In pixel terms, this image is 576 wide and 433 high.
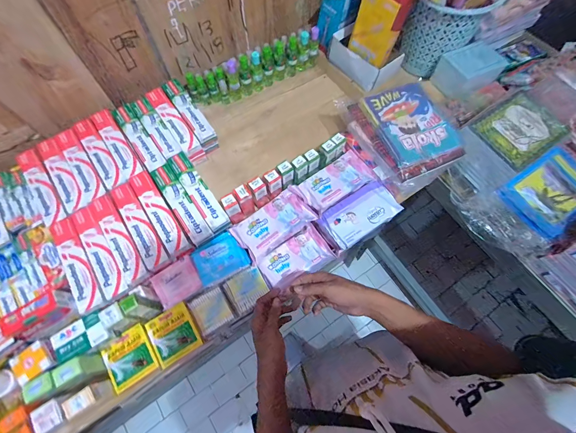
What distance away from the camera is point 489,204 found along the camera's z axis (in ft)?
2.26

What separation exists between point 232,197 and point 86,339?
0.37 m

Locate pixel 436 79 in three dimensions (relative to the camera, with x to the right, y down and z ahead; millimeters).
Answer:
(437, -403, 852)

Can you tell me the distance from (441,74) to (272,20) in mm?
523

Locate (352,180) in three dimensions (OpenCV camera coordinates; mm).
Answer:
(152, -84, 683)

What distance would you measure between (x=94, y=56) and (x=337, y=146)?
608 mm

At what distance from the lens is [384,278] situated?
4.663 feet

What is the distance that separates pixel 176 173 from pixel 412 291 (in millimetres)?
1128

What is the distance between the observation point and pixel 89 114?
755 millimetres

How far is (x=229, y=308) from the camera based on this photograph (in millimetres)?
599

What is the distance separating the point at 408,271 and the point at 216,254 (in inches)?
39.38

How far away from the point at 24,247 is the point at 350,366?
713 millimetres

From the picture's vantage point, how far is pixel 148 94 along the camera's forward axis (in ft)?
2.54

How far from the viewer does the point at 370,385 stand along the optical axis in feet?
1.21

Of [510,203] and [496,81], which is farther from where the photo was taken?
[496,81]

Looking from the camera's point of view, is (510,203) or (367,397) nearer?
(367,397)

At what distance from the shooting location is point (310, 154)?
67.9 cm

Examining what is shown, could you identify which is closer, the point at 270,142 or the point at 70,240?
the point at 70,240

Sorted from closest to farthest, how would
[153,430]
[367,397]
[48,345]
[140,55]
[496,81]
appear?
1. [367,397]
2. [48,345]
3. [140,55]
4. [496,81]
5. [153,430]

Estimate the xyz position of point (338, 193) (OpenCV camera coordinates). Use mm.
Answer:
(116, -51, 662)

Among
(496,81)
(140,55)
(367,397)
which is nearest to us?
(367,397)

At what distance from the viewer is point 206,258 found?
23.92 inches

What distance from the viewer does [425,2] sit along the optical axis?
0.71m
